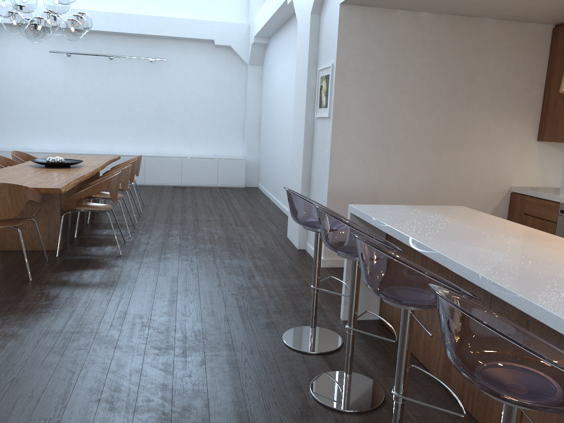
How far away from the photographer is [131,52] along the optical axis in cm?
992

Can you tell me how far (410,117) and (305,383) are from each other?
119 inches

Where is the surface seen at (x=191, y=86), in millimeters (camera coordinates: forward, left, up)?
(10264, 1904, 2633)

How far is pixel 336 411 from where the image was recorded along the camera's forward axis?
2.45 m

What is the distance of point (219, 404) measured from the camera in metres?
2.46

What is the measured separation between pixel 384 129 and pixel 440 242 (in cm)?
252

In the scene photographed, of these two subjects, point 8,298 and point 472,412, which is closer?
point 472,412

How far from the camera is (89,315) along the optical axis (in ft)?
11.4

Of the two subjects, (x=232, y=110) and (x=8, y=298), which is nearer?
(x=8, y=298)

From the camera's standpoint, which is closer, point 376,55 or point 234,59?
point 376,55

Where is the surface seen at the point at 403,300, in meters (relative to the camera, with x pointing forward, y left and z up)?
(1.70, -0.42, -0.31)

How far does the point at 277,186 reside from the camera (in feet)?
27.7

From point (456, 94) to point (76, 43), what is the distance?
7.88 meters

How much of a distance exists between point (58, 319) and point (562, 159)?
5.06 metres

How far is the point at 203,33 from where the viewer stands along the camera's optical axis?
387 inches

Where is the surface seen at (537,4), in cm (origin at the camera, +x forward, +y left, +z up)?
(416, -218, 176)

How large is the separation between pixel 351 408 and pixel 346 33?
336 centimetres

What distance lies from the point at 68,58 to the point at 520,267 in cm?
986

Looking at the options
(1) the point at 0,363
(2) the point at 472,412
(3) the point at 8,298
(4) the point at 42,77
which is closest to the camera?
(2) the point at 472,412

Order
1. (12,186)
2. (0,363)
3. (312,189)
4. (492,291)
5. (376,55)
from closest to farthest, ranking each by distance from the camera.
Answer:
(492,291), (0,363), (12,186), (376,55), (312,189)

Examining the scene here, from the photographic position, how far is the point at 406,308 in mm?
1781

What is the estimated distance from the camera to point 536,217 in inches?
189

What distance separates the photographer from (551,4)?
163 inches
